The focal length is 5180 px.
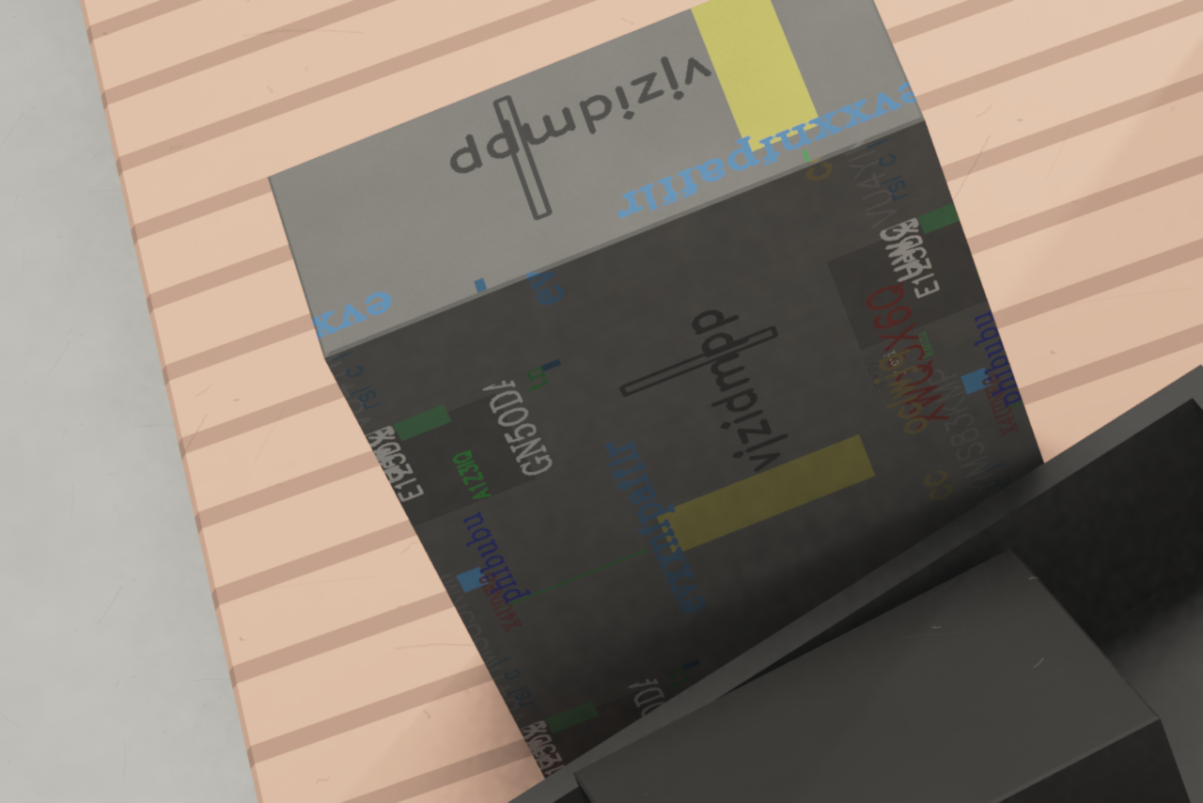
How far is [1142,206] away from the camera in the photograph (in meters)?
1.560

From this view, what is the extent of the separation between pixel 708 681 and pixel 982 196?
0.771 ft

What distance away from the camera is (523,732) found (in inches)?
57.56

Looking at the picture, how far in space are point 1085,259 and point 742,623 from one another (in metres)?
0.181

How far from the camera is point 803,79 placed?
1.330 metres

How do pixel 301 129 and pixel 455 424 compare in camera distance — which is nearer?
pixel 455 424

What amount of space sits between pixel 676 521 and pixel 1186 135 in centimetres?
25.3

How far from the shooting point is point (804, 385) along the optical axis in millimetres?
1379

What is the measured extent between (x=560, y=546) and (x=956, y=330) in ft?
0.404

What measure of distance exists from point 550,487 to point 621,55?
11.9 cm

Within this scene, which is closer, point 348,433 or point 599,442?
point 599,442

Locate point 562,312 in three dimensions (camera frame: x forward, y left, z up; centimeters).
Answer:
(133.1, 1.0, 2.3)

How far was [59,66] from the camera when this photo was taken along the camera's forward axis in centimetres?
290.6

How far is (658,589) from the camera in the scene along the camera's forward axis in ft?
4.689

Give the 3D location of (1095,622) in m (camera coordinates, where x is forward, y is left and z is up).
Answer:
(1.470, -0.140, -0.063)

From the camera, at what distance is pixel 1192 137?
5.150ft

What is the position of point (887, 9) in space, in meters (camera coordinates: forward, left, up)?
(1.632, -0.090, 0.123)

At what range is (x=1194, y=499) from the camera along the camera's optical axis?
145.4 cm

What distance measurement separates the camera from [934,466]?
142.1 centimetres

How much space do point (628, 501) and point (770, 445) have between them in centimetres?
4.1
